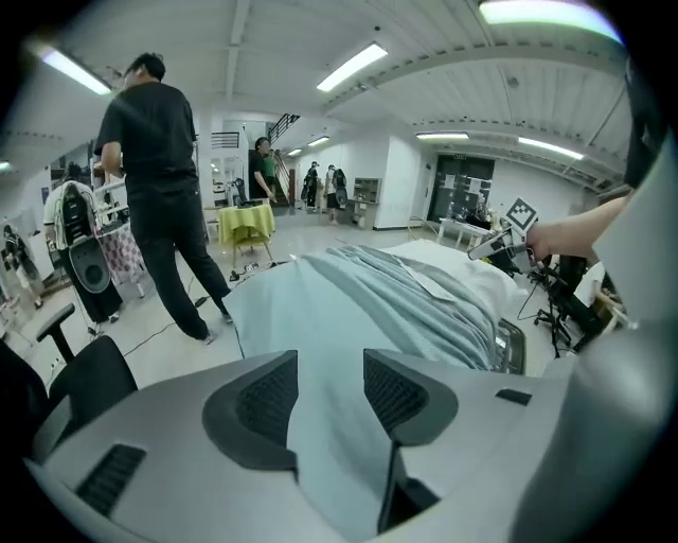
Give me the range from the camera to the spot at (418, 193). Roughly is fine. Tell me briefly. 4.4 m, roughly.
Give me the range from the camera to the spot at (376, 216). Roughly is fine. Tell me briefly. 3.9 m, roughly.
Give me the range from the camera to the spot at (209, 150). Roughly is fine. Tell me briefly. 2.1 m, roughly.
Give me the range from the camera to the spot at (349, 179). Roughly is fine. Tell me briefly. 4.3 m, roughly.
